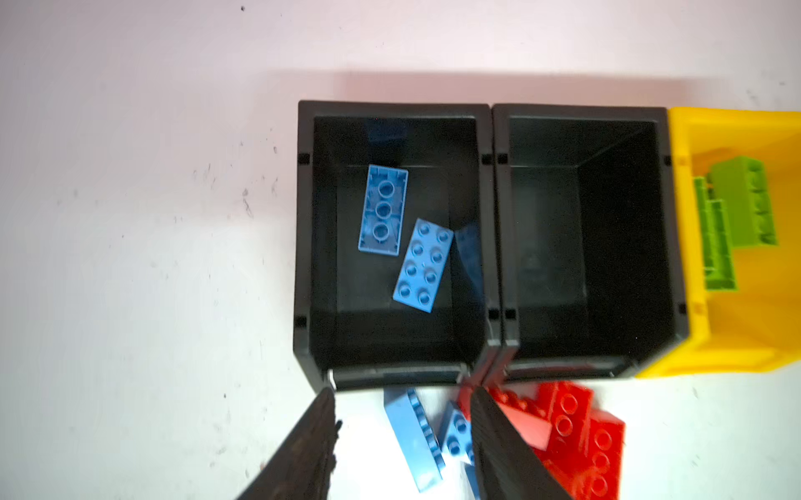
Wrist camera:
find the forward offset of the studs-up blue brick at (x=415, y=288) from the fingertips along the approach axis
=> Approx. 4.8 inches.
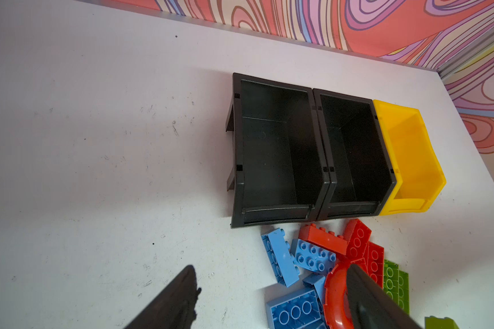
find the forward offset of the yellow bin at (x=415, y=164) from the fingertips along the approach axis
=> Approx. 11.0 inches.
